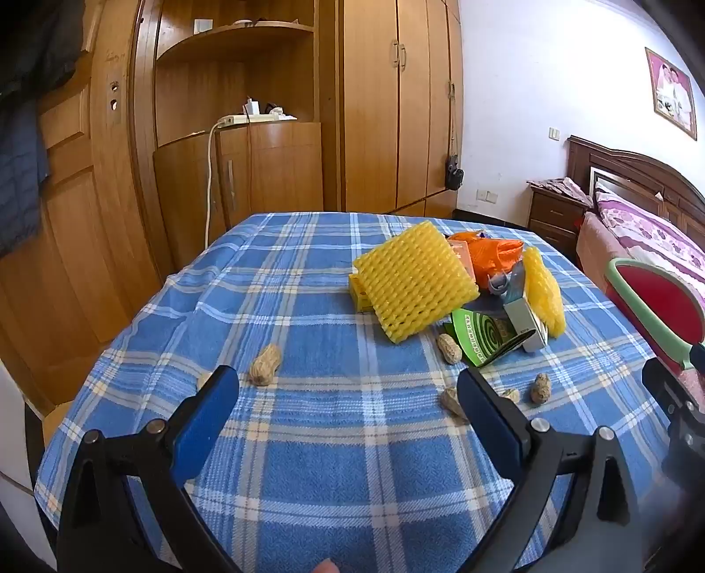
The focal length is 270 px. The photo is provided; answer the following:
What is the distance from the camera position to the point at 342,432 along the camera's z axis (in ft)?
0.447

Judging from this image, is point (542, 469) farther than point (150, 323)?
No

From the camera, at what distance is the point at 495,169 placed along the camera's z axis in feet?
5.920

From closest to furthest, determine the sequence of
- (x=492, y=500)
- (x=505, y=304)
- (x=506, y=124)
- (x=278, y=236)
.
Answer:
1. (x=492, y=500)
2. (x=505, y=304)
3. (x=278, y=236)
4. (x=506, y=124)

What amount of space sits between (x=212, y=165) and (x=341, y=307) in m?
0.716

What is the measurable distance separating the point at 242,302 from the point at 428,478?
0.686 ft

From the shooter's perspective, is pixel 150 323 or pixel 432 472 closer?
pixel 432 472

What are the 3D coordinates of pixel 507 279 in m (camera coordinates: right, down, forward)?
(0.142, -0.011, 0.213)

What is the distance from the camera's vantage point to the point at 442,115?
137.8 centimetres

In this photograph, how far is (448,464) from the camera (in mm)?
114

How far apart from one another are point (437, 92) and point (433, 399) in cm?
173.7

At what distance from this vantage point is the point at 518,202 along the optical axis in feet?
5.947

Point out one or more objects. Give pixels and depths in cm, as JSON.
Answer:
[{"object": "blue plaid tablecloth", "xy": [335, 441], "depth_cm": 13.1}, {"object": "green packet", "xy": [485, 337], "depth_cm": 18.8}, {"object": "orange bag", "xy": [498, 256], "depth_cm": 22.3}]

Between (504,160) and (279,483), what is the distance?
2.362 meters

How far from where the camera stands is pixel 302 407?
0.149 metres

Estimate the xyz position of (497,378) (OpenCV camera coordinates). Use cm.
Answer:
(10.3, 6.1, 16.1)

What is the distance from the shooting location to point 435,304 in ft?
0.603

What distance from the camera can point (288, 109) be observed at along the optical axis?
812 mm
